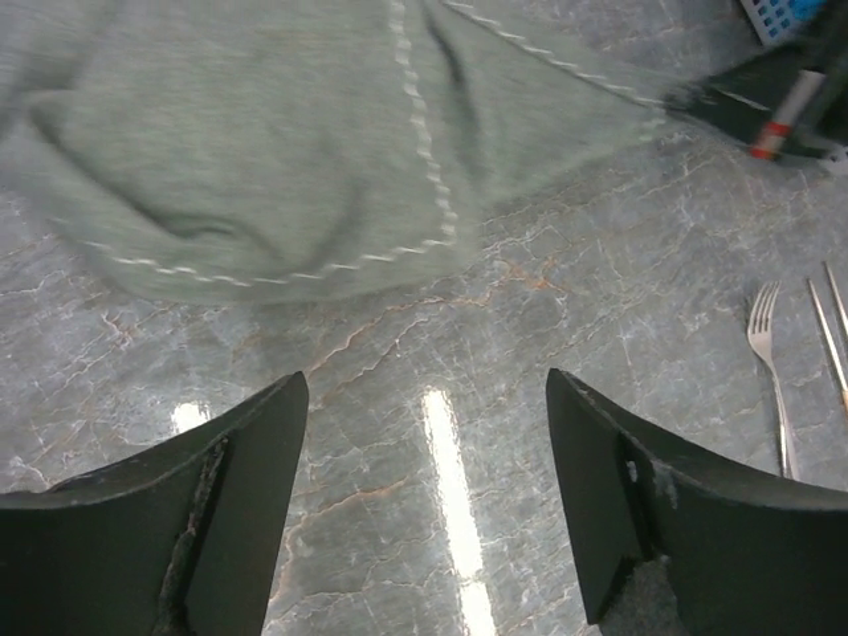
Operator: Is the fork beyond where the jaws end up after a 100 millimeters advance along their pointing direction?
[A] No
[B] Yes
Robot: [B]
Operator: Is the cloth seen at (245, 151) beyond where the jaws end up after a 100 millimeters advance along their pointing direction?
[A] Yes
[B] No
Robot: [A]
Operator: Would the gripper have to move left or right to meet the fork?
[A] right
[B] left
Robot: [A]
